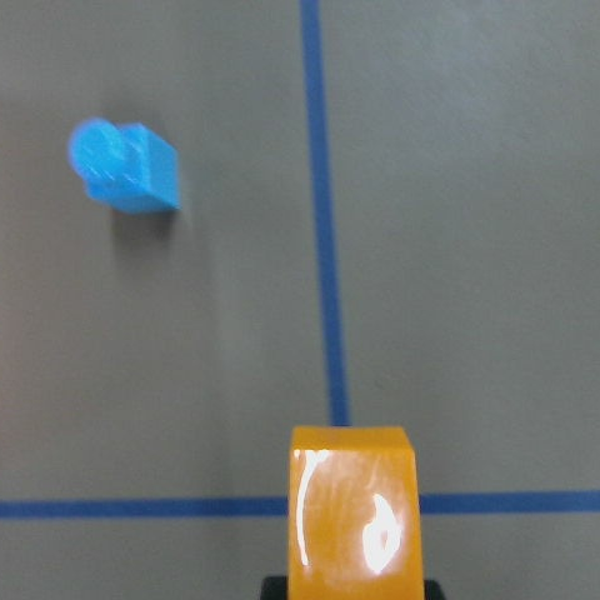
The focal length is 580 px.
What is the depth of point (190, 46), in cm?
30.8
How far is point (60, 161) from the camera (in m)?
0.319
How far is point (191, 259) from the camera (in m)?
0.304
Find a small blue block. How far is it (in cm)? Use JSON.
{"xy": [125, 165], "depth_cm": 26.4}
